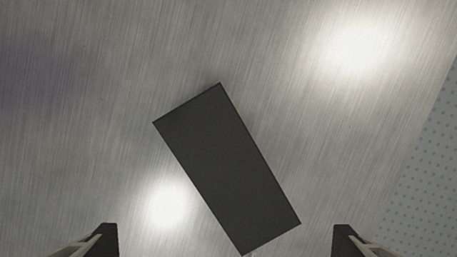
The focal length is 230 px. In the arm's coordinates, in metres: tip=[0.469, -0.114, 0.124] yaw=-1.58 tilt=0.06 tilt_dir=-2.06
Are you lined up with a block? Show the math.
Block: pixel (228, 169)
Where the gripper would land: (221, 182)
Gap right in the image ≈ 0.005 m
Gap up in the image ≈ 0.010 m
Image right, in the arm's axes = (cos(yaw), sin(yaw)) = (cos(-1.58), sin(-1.58)) = (-0.009, -1.000)
Image up, in the arm's axes = (-sin(yaw), cos(yaw)) = (1.000, -0.009)
Move = gap right * image right + gap up * image up = 0.005 * (-0.009, -1.000) + 0.010 * (1.000, -0.009) = (0.010, -0.005) m
Goal = tip + move = (0.469, -0.114) + (0.010, -0.005) = (0.479, -0.119) m
Length of the move = sqrt(0.010^2 + (-0.005)^2) = 0.011 m
Lined up (within 0.02 m)? 0.011 < 0.02, so yes
